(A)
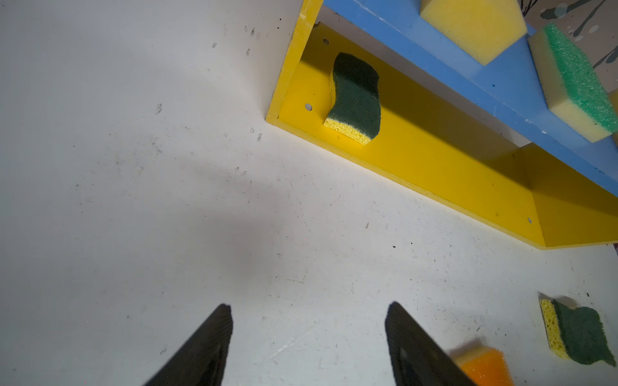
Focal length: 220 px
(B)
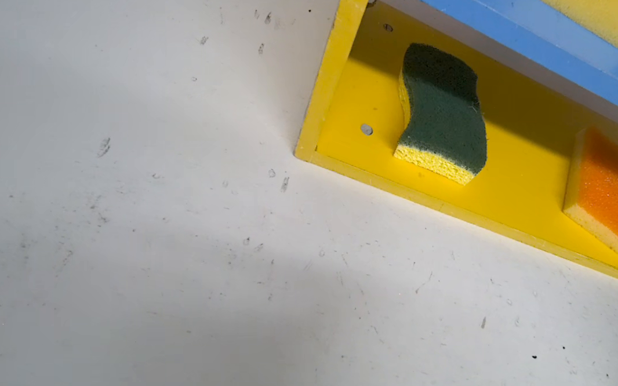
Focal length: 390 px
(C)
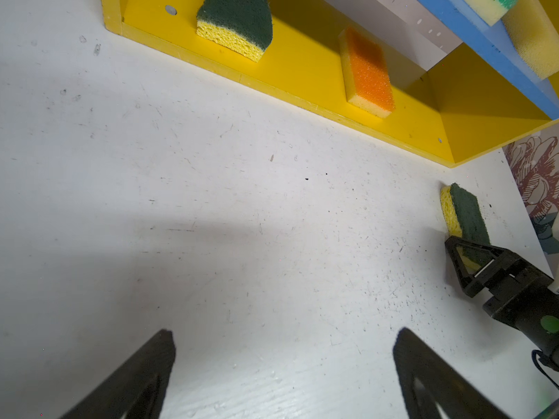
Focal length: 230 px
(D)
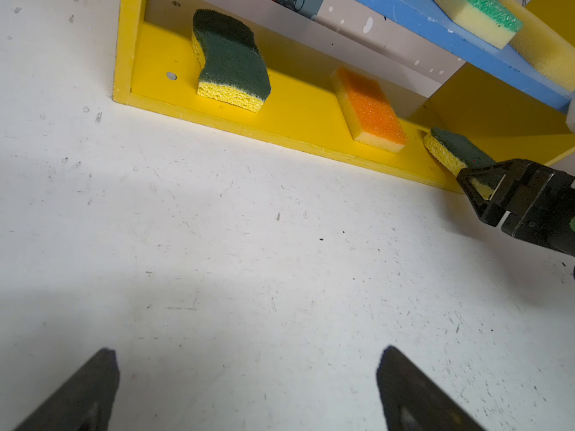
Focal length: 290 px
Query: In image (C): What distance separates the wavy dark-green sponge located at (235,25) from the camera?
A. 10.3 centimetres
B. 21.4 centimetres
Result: B. 21.4 centimetres
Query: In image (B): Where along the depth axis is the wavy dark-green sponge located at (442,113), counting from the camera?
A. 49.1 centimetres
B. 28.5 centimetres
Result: B. 28.5 centimetres
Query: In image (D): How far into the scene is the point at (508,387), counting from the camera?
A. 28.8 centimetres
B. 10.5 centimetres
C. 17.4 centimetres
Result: A. 28.8 centimetres
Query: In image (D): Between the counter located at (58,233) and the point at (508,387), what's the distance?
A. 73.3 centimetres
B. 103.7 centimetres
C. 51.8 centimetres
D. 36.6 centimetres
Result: D. 36.6 centimetres
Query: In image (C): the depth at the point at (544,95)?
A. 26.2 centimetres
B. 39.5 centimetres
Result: A. 26.2 centimetres
